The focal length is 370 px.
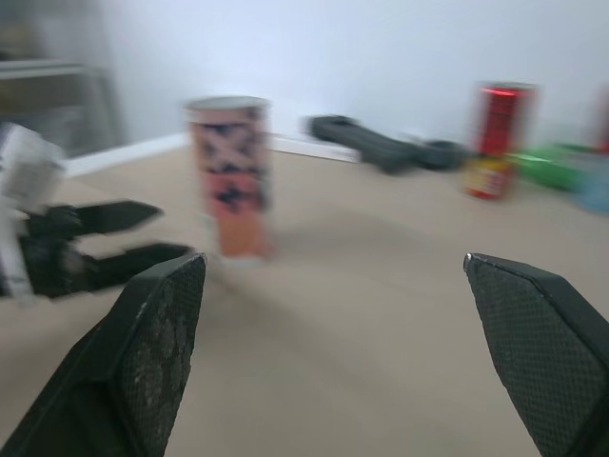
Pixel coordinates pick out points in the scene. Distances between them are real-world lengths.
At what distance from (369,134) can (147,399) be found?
2.087 ft

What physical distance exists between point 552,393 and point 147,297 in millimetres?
75

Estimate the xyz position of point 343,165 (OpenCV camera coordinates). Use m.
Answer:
(0.068, -0.110, 0.630)

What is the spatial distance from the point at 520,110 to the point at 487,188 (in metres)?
0.102

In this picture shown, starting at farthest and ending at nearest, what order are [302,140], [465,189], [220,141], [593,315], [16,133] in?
[302,140], [465,189], [220,141], [16,133], [593,315]

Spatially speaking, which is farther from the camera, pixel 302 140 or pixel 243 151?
pixel 302 140

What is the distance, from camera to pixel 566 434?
0.205ft

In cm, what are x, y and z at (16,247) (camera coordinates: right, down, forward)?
(-18.0, 1.0, 23.1)

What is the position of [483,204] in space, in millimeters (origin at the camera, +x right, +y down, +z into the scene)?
(229, -33, 470)

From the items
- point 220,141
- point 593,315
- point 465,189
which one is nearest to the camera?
point 593,315

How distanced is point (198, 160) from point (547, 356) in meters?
0.303

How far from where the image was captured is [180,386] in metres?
0.078

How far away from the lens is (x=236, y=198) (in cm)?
33.8

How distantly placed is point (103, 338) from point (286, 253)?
318 millimetres

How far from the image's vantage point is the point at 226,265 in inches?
14.29

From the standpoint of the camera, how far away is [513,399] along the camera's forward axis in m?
0.078

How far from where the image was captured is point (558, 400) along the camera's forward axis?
2.54 inches

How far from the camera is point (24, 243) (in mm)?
236

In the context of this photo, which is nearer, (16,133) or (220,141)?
(16,133)

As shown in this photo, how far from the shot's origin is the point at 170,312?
0.075 meters

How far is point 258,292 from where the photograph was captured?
32.2 cm

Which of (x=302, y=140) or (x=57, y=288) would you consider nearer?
(x=57, y=288)
